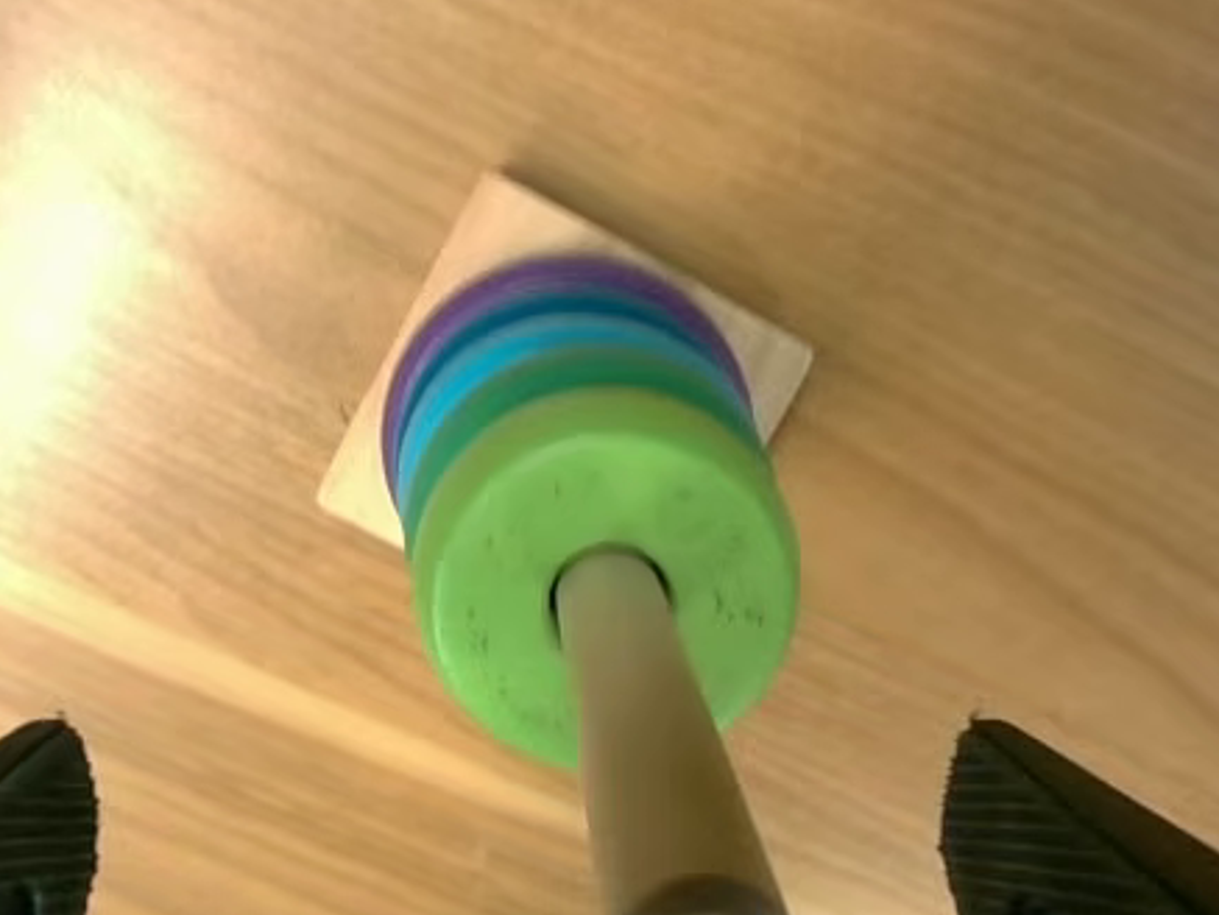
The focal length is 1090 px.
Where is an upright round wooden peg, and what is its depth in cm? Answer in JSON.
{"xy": [682, 832], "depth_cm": 9.1}
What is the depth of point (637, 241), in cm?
25.2
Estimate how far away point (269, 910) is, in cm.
28.9
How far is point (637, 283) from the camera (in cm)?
21.9
